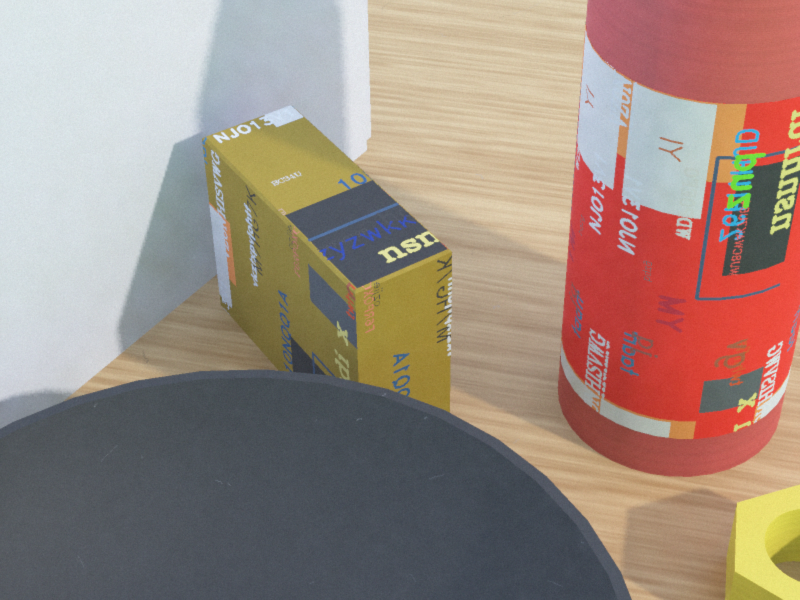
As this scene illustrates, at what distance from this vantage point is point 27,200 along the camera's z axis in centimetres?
40.8

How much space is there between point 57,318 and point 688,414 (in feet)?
0.574

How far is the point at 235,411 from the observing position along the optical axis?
1.309 feet

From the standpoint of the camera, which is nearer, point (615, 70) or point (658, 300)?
point (615, 70)

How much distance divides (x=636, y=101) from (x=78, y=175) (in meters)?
0.154

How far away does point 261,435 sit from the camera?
0.400 m

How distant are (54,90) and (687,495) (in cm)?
19.8

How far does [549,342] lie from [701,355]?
0.078m

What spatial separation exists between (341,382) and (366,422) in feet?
0.039

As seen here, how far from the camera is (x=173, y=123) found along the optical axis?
17.63 inches

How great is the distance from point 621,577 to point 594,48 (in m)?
0.122

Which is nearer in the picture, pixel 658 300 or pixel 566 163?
pixel 658 300

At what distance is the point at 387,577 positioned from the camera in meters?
0.388

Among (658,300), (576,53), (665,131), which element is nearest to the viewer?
(665,131)

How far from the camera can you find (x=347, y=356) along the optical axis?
41.1 centimetres

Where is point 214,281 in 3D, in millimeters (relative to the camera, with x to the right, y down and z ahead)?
(-58, -6, 493)

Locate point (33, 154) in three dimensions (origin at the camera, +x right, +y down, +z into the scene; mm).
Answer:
(-94, -37, 403)

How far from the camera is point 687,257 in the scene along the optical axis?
1.243 ft

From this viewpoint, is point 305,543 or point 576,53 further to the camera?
point 576,53

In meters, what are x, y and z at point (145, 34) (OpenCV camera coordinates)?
(-0.069, -0.072, 0.423)

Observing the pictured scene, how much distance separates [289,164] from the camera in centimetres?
43.2

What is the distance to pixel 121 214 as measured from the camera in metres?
0.443

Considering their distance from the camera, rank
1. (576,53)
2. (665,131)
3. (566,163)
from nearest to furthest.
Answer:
(665,131), (566,163), (576,53)
